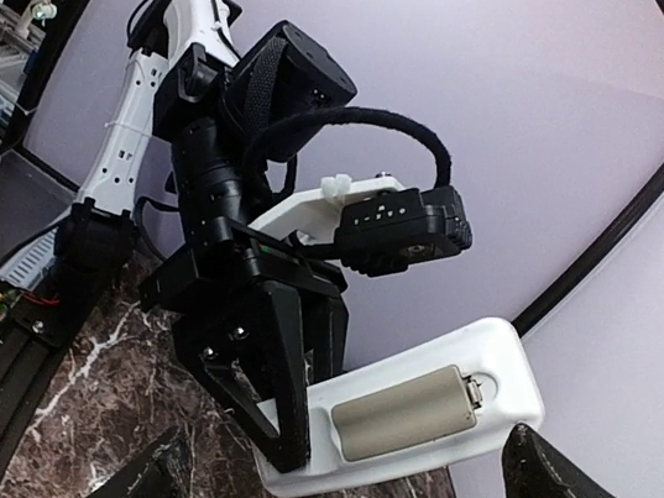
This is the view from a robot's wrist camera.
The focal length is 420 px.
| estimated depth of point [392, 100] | 0.614 m |
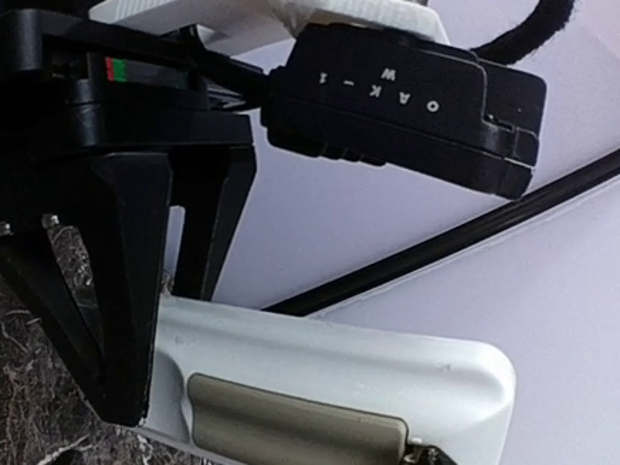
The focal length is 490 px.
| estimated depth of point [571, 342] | 0.630 m |
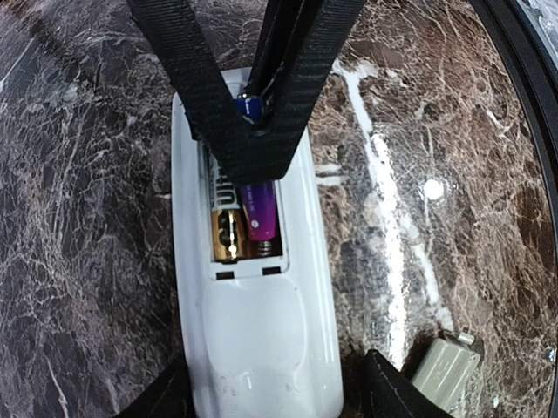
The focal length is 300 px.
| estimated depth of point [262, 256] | 0.087 m |
